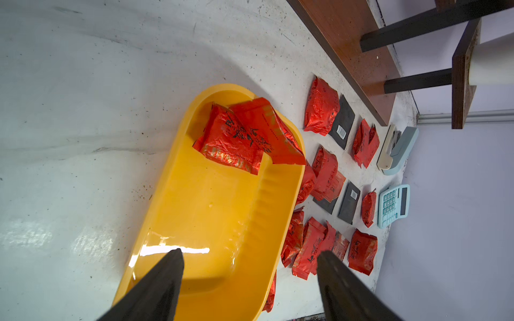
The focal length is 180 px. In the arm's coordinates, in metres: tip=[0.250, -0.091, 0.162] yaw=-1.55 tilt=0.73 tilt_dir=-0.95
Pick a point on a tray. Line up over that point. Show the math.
Tray: pixel (220, 212)
Where the gripper would land: (179, 196)
Offset right in the picture ~ 0.053 m
Offset up in the picture ~ -0.029 m
Picture right, in the arm's axes = (cos(yaw), sin(yaw)) = (cos(-1.55), sin(-1.55)) = (0.021, -1.000)
Picture up, in the arm's axes = (-sin(yaw), cos(yaw)) = (1.000, 0.021)
Move = offset right * picture right + offset up * picture up = 0.053 * (0.021, -1.000) + (-0.029) * (1.000, 0.021) = (-0.028, -0.054) m
Target = tip + move = (0.250, -0.091) + (-0.028, -0.054) = (0.222, -0.145) m
Length of the move = sqrt((-0.028)**2 + (-0.054)**2) = 0.061 m
Lined up before the move (within 0.02 m)? 0.061 >= 0.02, so no
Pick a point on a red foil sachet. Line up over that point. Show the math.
Red foil sachet: pixel (225, 144)
Where the gripper would land: (179, 196)
Offset right in the picture ~ 0.047 m
Offset up in the picture ~ 0.057 m
Picture right, in the arm's axes = (cos(yaw), sin(yaw)) = (cos(-1.55), sin(-1.55)) = (0.021, -1.000)
Picture up, in the arm's axes = (-sin(yaw), cos(yaw)) = (1.000, 0.021)
Move = offset right * picture right + offset up * picture up = 0.047 * (0.021, -1.000) + 0.057 * (1.000, 0.021) = (0.058, -0.046) m
Target = tip + move = (0.250, -0.091) + (0.058, -0.046) = (0.308, -0.137) m
Length of the move = sqrt(0.058**2 + (-0.046)**2) = 0.074 m
Lined up before the move (within 0.02 m)? 0.074 >= 0.02, so no
